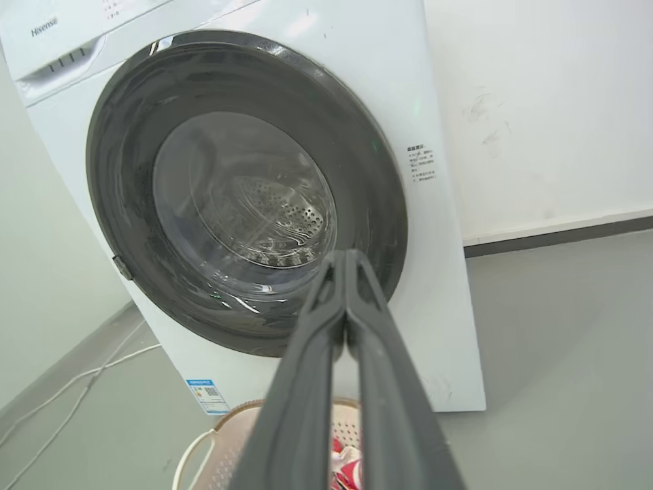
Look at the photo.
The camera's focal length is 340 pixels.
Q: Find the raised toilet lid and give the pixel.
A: not in the image
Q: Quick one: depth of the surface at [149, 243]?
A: about 22.3in
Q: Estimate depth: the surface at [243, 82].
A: about 15.6in
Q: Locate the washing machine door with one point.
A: [124, 204]
